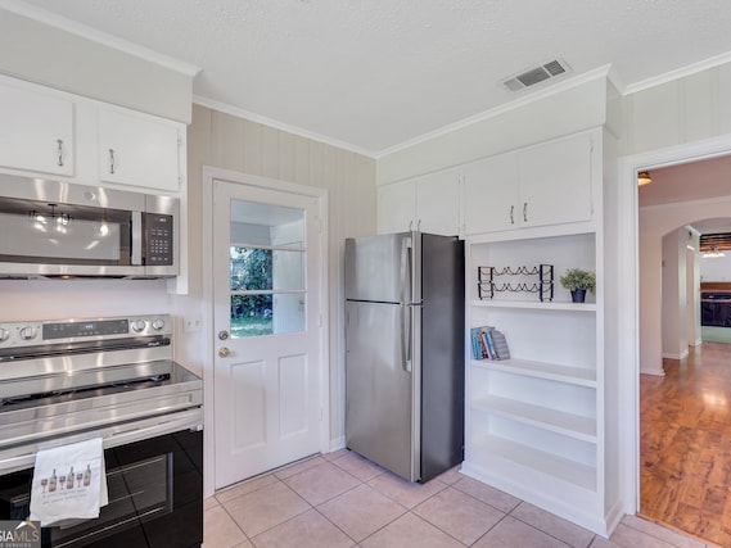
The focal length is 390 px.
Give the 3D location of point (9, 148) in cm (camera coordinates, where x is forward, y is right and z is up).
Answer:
(159, -144, 51)

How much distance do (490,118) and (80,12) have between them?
227 centimetres

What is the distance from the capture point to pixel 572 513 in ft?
7.25

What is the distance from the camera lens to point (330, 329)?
312cm

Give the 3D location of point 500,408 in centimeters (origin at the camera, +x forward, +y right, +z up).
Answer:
(265, 93, -92)

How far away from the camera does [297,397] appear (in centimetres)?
294

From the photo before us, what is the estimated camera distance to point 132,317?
2072mm

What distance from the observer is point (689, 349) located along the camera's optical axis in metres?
7.26

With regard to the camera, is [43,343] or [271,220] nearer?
[43,343]

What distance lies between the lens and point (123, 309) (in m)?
2.13

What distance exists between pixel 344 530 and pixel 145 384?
4.37 ft

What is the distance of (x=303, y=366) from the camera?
2.98m

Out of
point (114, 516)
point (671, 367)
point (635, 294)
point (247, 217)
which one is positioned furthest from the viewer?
point (671, 367)

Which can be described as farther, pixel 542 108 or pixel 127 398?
pixel 542 108

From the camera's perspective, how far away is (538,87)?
2286mm

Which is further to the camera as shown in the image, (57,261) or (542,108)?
(542,108)

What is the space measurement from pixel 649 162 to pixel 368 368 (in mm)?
2206

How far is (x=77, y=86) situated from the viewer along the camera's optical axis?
1.74m

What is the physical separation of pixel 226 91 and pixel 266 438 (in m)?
2.31

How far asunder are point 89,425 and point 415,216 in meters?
2.44

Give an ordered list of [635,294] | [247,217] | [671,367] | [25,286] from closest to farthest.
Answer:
[25,286] < [635,294] < [247,217] < [671,367]

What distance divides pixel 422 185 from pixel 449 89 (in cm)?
88

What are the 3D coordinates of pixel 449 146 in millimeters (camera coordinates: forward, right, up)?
(2897, 628, 953)
